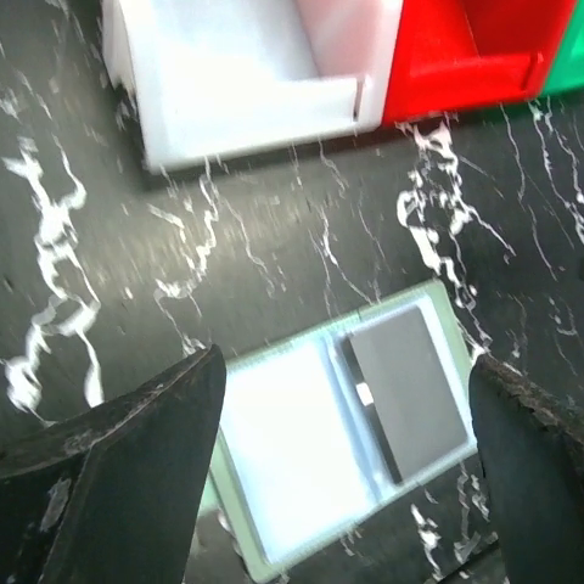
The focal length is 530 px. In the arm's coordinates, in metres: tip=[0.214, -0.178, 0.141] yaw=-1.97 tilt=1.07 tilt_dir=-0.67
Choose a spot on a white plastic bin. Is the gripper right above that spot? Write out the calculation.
White plastic bin: at (254, 49)
Where the gripper would land: (233, 362)
Error right in the image ≈ 0.005 m
Error up in the image ≈ 0.168 m
Image right, in the arm's axes = (cos(yaw), sin(yaw)) = (cos(-1.97), sin(-1.97)) = (-0.389, -0.921)
Image up, in the arm's axes = (-sin(yaw), cos(yaw)) = (0.921, -0.389)
Move = error right × image right + error up × image up = 0.005 × (-0.389, -0.921) + 0.168 × (0.921, -0.389) = (0.153, -0.070) m
Goal = tip + move = (0.214, -0.178) + (0.153, -0.070) = (0.367, -0.248) m
Distance to move = √(0.153² + (-0.070)²) = 0.168 m
Lined up (within 0.02 m)? 0.168 ≥ 0.02, so no
